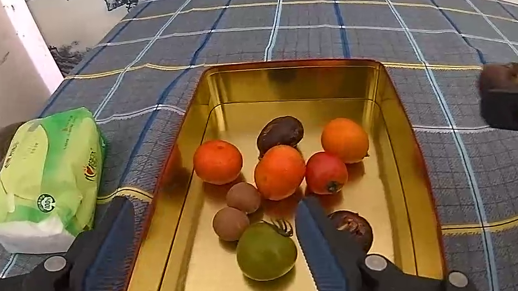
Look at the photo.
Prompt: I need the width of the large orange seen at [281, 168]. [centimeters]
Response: Roughly 3.4 cm

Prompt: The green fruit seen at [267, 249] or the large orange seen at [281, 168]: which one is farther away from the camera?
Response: The large orange

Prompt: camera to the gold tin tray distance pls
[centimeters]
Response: Roughly 19.2 cm

